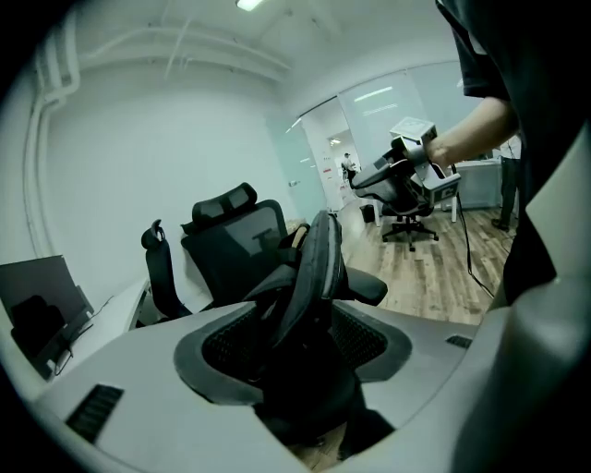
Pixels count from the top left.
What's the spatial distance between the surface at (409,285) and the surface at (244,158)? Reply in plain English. I get 2.52 meters.
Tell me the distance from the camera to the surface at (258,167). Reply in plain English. About 2.07 meters.
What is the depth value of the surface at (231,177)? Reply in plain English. It's 1.75 meters away.
